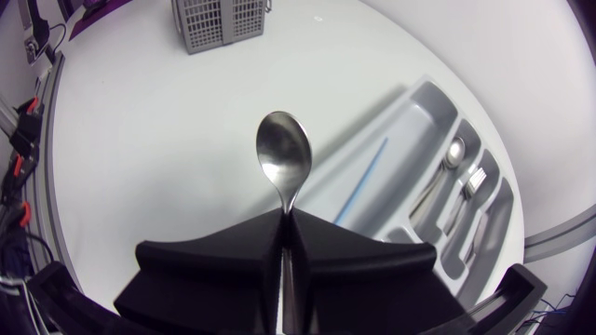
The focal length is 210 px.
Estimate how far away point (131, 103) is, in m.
0.25
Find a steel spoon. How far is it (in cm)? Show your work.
Location: (281, 161)
Edges: (266, 115), (301, 186)
Size in the image = sqrt((301 - 266)^2 + (186 - 115)^2) = 79 px
Actual size: about 3.8 cm
Depth = focal length * actual size / size in the image = 210 * 3.8 / 79 = 10.1 cm
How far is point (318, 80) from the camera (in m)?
0.31
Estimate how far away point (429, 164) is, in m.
0.21
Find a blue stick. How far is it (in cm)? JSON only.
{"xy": [364, 179], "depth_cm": 24.1}
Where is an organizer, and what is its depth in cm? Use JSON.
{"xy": [424, 112], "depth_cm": 31.1}
